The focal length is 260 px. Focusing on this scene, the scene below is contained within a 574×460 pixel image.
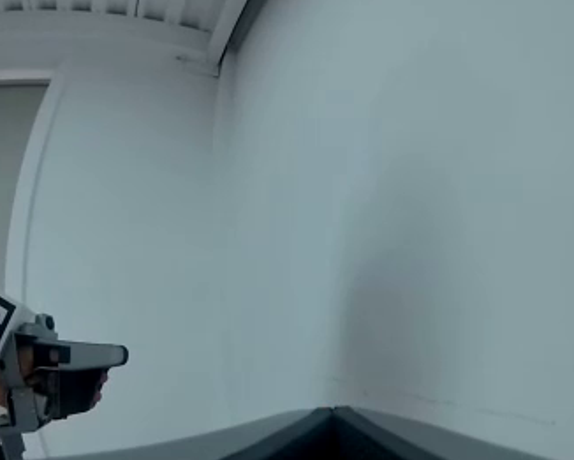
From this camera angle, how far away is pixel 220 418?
3.505ft

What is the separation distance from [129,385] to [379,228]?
47.58 inches

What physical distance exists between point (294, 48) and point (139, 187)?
3.011 feet

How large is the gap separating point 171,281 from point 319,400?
2.993 ft

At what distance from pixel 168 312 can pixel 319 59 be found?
44.55 inches

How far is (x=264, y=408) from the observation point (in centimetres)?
77.6

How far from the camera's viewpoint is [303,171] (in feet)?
2.265

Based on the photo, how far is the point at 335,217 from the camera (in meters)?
0.553

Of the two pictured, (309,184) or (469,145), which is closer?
(469,145)

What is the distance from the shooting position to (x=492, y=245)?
10.26 inches

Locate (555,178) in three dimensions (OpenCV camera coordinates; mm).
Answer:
(279, -71, 202)

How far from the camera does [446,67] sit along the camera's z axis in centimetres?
34.4

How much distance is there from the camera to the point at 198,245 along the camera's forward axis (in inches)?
51.02

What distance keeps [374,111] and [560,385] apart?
0.515 meters

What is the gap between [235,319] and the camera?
1.048 m

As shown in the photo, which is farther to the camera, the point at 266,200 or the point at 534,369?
the point at 266,200

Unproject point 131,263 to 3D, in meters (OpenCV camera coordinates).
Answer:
(-0.708, 0.128, 1.147)

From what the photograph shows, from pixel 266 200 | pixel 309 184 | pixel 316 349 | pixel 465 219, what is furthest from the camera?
pixel 266 200

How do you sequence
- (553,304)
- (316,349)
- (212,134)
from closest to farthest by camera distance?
(553,304) < (316,349) < (212,134)

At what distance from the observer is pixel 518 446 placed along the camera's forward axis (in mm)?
169

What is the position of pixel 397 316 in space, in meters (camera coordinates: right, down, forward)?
(0.173, 0.134, 0.379)

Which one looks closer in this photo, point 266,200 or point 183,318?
point 266,200

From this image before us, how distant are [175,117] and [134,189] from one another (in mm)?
473
